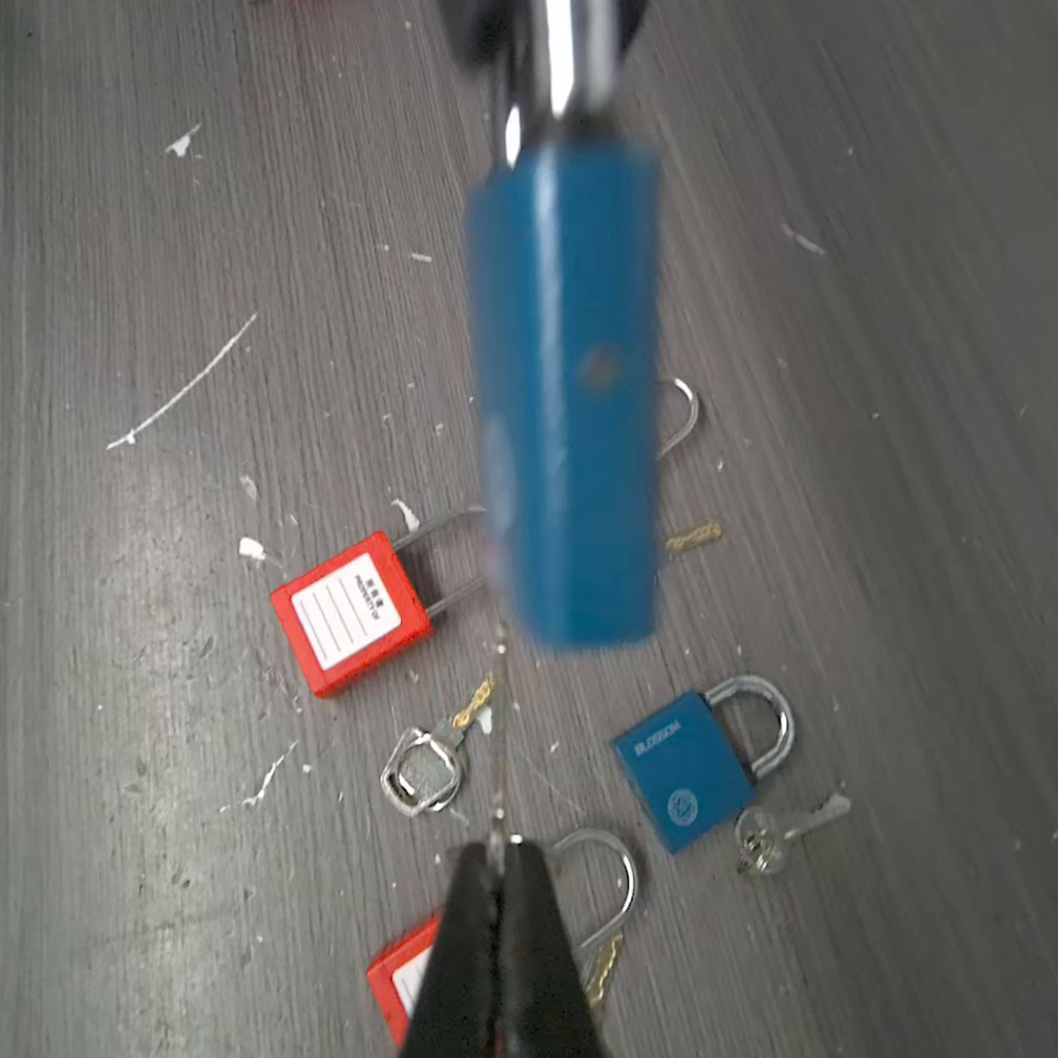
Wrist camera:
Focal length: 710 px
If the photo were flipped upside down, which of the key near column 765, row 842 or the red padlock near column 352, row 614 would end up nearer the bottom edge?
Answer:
the red padlock
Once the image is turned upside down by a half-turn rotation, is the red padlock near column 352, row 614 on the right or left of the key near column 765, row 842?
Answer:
right
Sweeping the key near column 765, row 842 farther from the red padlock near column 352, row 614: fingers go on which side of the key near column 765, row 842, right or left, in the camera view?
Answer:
left
